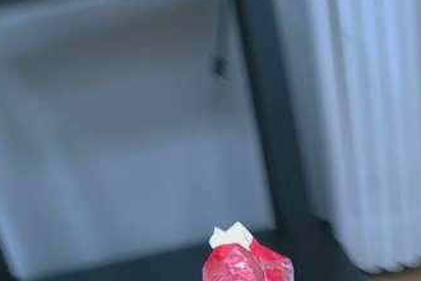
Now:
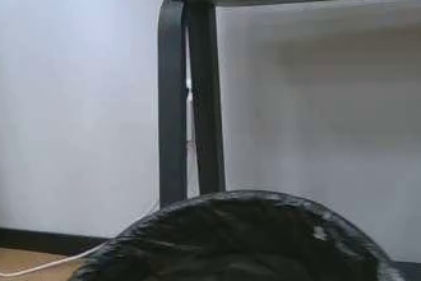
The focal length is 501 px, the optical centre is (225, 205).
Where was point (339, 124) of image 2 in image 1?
[95, 125]
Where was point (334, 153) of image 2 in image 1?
[99, 155]
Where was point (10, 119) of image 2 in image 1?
out of view
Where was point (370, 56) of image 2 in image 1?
[105, 52]
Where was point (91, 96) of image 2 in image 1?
out of view
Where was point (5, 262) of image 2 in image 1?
out of view
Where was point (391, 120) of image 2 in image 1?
[142, 111]
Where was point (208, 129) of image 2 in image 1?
out of view
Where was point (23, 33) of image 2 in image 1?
out of view
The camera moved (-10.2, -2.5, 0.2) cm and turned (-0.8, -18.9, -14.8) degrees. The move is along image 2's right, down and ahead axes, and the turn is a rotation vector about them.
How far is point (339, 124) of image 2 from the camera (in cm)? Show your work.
In image 1: (95, 125)
Lens distortion: small
With the camera's turn undone = (95, 125) rotated by (0.8, 18.9, 14.8) degrees = (286, 111)
Parallax in x = 286 - 339 = -53 px
Pixels from centre = 286 - 225 = 61 px
Depth = (focal length * move right - pixels from centre * move ahead) / parallax = (501 * (-10.2) - 61 * 0.2) / (-53) = (-5110.2 - 12.2) / (-53) = -5122.4 / (-53) = 96.6 cm
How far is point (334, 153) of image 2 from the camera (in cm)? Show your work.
In image 1: (99, 155)
Lens distortion: small
With the camera's turn undone = (99, 155) rotated by (0.8, 18.9, 14.8) degrees = (282, 140)
Parallax in x = 282 - 334 = -52 px
Pixels from centre = 282 - 225 = 57 px
Depth = (focal length * move right - pixels from centre * move ahead) / parallax = (501 * (-10.2) - 57 * 0.2) / (-52) = (-5110.2 - 11.4) / (-52) = -5121.6 / (-52) = 98.5 cm
